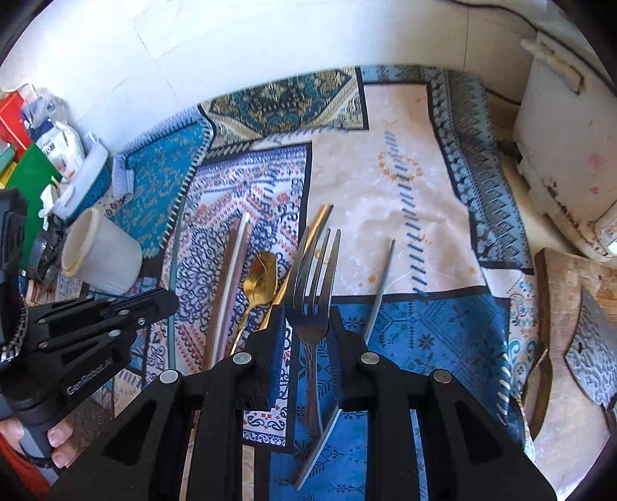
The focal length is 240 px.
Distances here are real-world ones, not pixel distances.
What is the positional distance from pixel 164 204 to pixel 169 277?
0.406ft

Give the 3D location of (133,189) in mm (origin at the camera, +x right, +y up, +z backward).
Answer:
(-312, 121, -349)

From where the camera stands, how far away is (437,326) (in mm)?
165

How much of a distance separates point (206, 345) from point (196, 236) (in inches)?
4.97

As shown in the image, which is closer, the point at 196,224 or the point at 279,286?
the point at 279,286

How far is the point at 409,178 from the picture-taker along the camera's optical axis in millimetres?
225

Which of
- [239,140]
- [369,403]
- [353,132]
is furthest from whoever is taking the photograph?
[239,140]

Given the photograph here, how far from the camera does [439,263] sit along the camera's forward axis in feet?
0.602

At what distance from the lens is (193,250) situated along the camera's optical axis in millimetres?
251

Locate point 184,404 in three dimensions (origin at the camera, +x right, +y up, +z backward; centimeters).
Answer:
(-3.9, -5.0, -6.1)

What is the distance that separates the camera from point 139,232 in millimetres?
292

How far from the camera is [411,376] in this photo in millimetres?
69

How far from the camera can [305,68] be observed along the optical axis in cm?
25.2

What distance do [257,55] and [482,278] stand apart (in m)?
0.368

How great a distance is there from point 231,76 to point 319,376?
0.387 metres

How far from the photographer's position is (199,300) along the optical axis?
0.730 feet

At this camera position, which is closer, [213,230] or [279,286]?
[279,286]

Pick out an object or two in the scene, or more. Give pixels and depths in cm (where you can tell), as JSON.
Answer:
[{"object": "white appliance", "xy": [558, 153]}, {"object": "silver fork", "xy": [314, 278]}, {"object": "wooden board", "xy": [570, 292]}, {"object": "patchwork tablecloth", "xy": [405, 173], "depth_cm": 22.8}]
